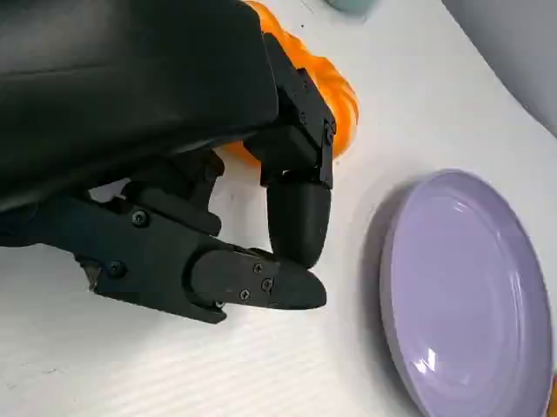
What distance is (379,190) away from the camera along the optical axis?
0.788ft

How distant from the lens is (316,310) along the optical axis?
0.20 meters

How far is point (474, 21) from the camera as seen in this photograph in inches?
14.47

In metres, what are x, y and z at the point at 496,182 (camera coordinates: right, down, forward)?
(0.200, -0.025, 0.319)

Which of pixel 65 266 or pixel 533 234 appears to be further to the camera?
pixel 533 234

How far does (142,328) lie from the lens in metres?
0.15

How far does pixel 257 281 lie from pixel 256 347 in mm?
89

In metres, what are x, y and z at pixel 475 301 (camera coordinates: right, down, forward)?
(0.149, 0.072, 0.264)

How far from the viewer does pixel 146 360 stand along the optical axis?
149mm

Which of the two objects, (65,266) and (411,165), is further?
(411,165)

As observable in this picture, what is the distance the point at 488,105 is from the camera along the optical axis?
34.1cm

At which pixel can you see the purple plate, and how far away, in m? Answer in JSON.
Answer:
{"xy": [460, 286], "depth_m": 0.259}

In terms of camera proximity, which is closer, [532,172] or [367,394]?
[367,394]

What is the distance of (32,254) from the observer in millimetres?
137

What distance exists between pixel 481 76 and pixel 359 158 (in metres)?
0.21

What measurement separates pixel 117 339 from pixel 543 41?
47.4 cm

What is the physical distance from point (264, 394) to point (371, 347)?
0.247 feet

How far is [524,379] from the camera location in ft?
0.88
